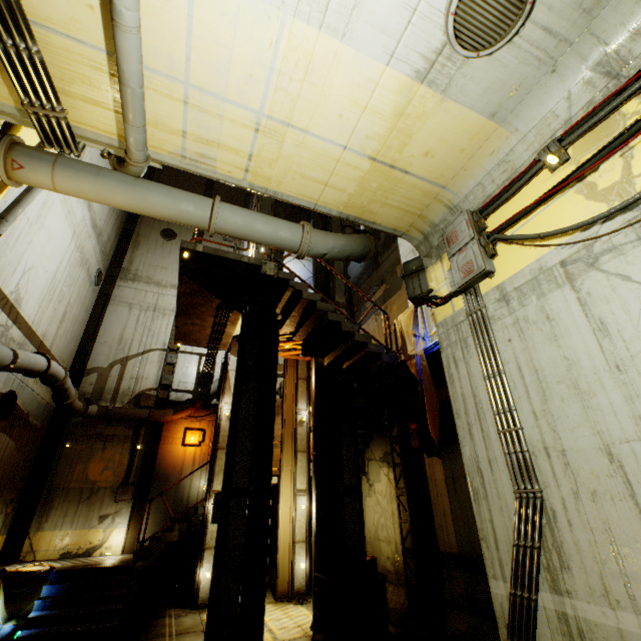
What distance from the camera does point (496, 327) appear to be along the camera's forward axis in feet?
13.8

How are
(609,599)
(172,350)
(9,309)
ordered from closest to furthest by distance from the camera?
1. (609,599)
2. (9,309)
3. (172,350)

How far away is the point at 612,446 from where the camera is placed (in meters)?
2.87

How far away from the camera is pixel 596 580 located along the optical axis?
9.21 ft

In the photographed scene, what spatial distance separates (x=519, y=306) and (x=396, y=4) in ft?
11.5

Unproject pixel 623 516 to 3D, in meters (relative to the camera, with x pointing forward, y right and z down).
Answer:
(2.72, 2.57, 1.66)

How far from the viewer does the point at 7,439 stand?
9297mm

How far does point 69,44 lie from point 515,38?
473 centimetres

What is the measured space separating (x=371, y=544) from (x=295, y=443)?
440 centimetres

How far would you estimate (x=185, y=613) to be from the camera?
30.2 feet

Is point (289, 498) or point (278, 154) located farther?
point (289, 498)

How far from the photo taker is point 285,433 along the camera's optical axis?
12.9 meters

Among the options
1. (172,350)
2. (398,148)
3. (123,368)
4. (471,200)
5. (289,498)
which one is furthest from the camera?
(172,350)

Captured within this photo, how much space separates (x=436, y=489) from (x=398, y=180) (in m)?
8.43

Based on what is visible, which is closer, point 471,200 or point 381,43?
point 381,43

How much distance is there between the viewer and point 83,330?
1380 cm

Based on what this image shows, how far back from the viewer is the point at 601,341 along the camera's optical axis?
10.1ft

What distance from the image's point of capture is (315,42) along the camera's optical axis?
3412 millimetres

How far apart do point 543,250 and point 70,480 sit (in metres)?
15.7

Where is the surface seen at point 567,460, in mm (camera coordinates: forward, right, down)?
(3178, 2448, 1385)

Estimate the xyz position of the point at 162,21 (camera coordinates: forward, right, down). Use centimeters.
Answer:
(324, -160, -303)

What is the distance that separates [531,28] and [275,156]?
124 inches

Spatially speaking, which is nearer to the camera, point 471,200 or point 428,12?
point 428,12
